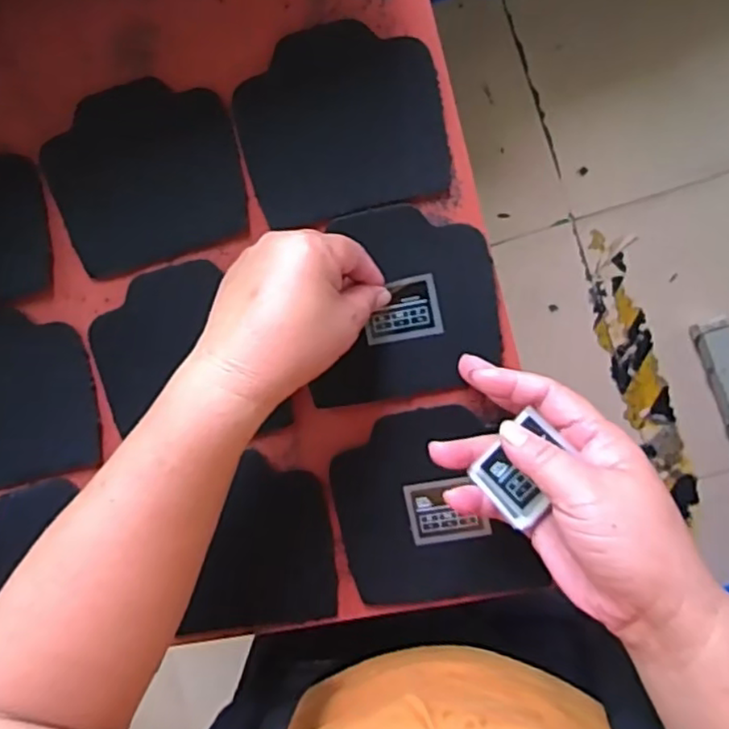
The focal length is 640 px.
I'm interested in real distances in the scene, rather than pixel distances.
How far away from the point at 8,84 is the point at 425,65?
0.29 metres

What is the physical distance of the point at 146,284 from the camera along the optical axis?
0.44 m

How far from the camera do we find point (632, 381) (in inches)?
48.76

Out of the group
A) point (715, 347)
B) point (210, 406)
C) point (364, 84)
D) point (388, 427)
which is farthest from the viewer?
point (715, 347)

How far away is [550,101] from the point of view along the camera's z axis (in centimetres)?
115.7

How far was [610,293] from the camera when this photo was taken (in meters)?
1.20

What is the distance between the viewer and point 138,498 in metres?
0.32

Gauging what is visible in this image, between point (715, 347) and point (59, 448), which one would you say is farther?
point (715, 347)

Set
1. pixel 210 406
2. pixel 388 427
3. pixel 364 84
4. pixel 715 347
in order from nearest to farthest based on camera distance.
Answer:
pixel 210 406
pixel 364 84
pixel 388 427
pixel 715 347

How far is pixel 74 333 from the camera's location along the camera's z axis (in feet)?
1.43

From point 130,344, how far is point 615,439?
1.018 ft

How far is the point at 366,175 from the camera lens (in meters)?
0.40

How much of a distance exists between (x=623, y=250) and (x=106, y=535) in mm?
1097

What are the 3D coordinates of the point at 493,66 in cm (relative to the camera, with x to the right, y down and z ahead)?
(24.0, -56.1, 114.5)

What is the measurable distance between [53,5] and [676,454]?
3.994 ft

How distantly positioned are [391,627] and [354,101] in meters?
0.46

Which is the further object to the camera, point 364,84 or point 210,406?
point 364,84

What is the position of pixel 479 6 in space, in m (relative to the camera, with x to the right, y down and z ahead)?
(0.216, -0.674, 1.129)

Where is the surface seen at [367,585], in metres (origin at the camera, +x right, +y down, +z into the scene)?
(0.000, 0.137, 0.444)

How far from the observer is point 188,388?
328 mm

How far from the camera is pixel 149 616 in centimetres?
34.2

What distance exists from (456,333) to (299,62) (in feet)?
0.65

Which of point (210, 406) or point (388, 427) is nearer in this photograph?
point (210, 406)
